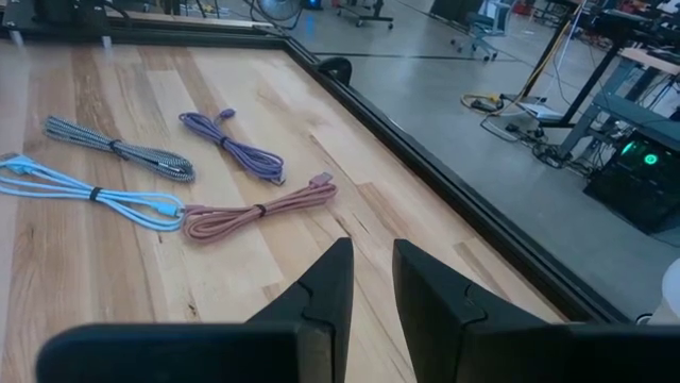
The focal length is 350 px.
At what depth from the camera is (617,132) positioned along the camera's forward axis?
2463 mm

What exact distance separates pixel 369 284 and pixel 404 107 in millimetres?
2623

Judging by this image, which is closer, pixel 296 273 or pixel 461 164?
pixel 296 273

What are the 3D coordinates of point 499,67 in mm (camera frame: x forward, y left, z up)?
(4100, -1855, 1485)

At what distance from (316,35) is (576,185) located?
9.288ft

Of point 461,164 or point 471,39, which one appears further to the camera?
point 471,39

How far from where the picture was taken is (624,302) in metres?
1.63

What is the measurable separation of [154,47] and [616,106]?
8.792 ft

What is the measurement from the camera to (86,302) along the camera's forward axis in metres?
0.24

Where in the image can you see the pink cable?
(260, 213)

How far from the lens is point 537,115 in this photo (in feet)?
9.56

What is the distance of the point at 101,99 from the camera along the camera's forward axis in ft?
1.42

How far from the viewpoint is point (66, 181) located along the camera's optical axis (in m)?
0.31

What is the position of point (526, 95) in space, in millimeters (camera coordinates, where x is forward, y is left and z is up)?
(3215, -1701, 910)

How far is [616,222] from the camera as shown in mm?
2163

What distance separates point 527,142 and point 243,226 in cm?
296.5

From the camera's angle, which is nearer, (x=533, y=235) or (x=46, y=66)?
(x=46, y=66)

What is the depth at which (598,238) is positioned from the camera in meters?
1.99
